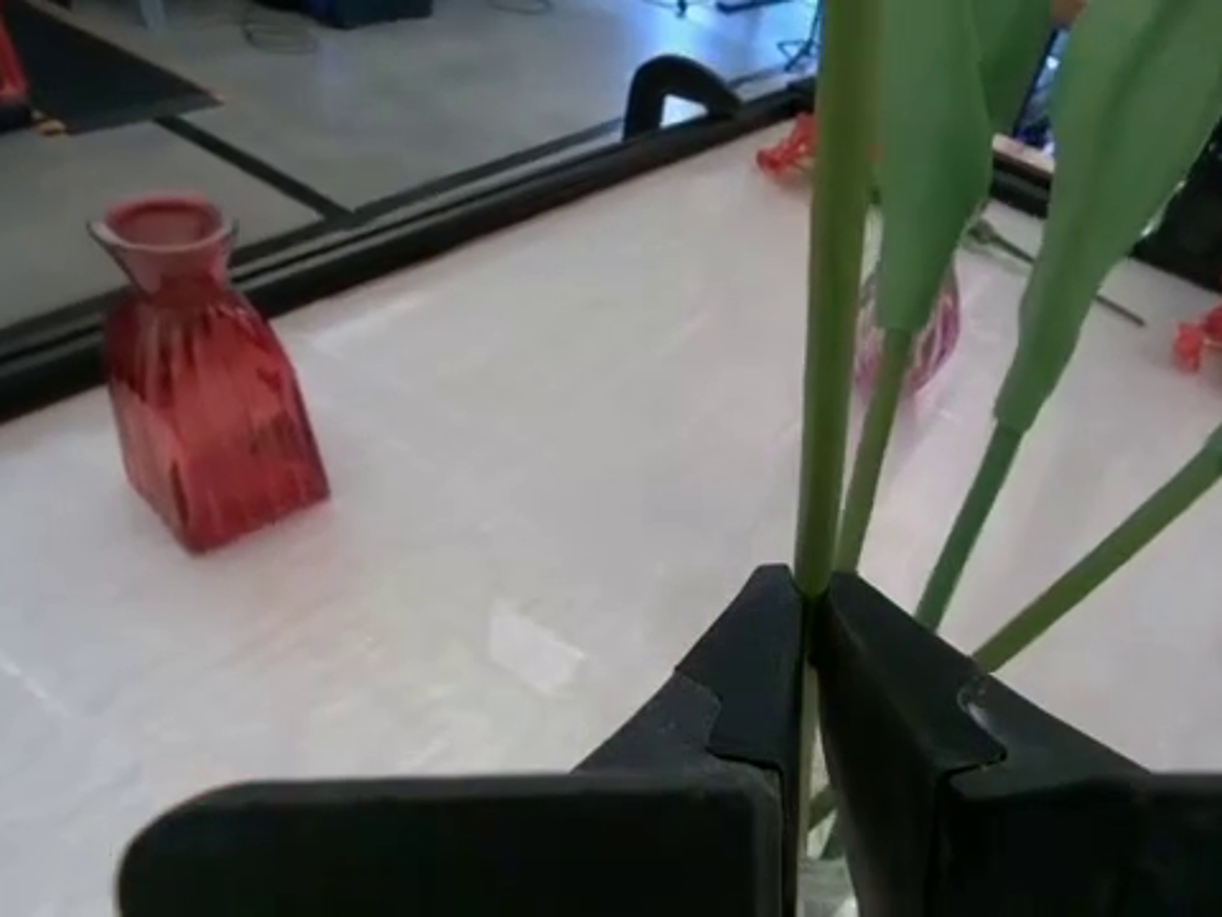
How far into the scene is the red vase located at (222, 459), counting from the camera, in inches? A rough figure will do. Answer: 11 inches.
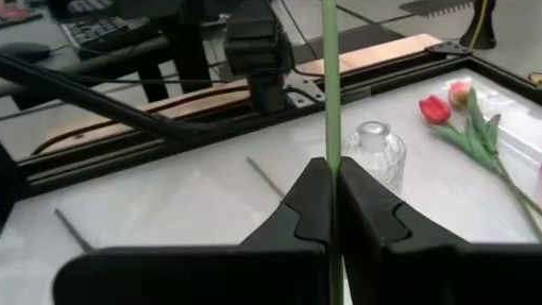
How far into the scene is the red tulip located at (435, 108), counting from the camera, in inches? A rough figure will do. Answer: 19 inches.
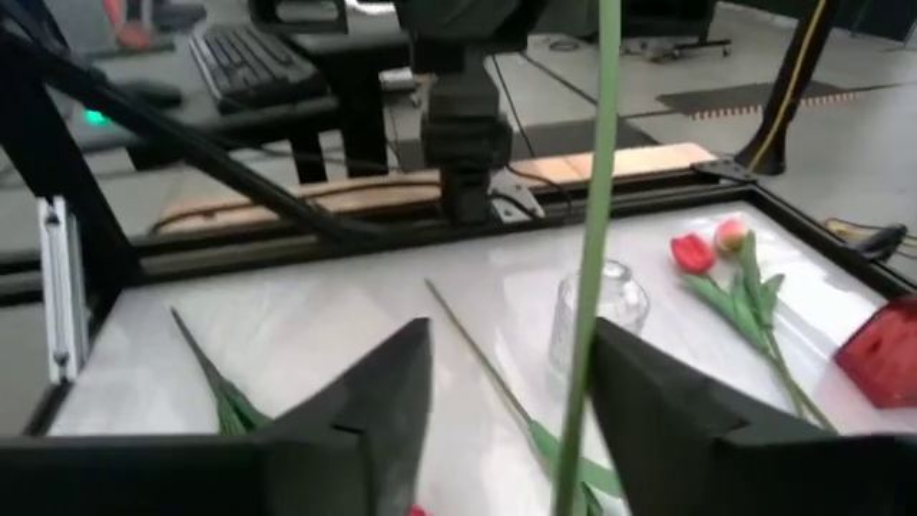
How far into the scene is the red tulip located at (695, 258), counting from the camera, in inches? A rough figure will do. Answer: 18 inches.
